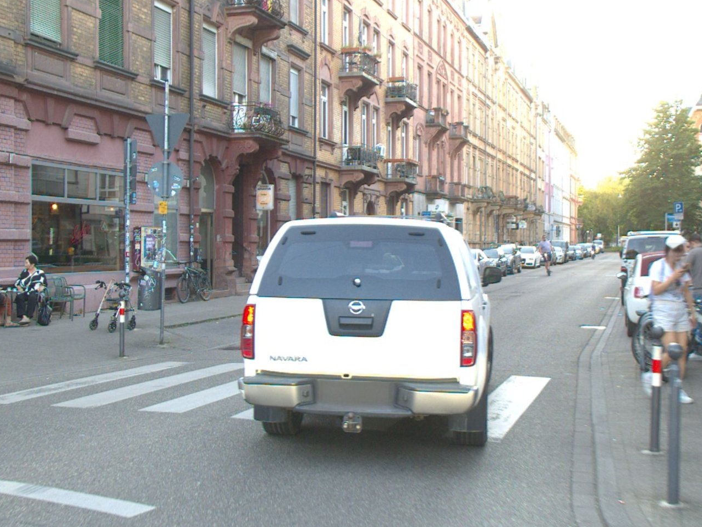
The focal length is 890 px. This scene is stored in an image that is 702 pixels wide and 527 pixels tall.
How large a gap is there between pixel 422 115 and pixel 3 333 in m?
35.7

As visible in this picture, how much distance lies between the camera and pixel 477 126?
63.8 m

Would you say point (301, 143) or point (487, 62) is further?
point (487, 62)

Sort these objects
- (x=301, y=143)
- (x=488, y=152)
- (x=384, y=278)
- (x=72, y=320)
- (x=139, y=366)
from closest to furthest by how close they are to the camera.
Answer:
1. (x=384, y=278)
2. (x=139, y=366)
3. (x=72, y=320)
4. (x=301, y=143)
5. (x=488, y=152)

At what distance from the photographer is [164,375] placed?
35.9 ft

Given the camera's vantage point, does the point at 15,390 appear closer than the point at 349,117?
Yes

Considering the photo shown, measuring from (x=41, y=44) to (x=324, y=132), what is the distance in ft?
58.1

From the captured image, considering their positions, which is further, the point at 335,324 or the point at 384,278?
the point at 384,278

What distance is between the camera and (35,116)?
17.9m

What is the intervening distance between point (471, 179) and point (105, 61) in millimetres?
43833

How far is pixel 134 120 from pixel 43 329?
6.86 meters

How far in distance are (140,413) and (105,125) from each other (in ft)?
43.4

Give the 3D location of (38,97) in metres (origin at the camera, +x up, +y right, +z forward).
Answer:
(3.21, -6.35, 18.04)

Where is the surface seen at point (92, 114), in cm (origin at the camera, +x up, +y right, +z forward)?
(316, -574, 1970)

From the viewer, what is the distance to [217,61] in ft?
83.8

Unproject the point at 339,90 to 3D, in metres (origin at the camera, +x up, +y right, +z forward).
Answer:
(6.60, -0.48, 35.49)

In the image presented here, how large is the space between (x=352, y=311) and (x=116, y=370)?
635 centimetres

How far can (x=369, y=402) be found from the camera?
6171mm

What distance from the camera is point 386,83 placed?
4176 centimetres

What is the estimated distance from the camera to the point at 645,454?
667 cm

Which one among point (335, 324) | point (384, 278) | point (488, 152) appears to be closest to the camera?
point (335, 324)

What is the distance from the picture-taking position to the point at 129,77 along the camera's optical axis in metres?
21.1

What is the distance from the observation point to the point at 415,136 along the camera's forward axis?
47.0 metres
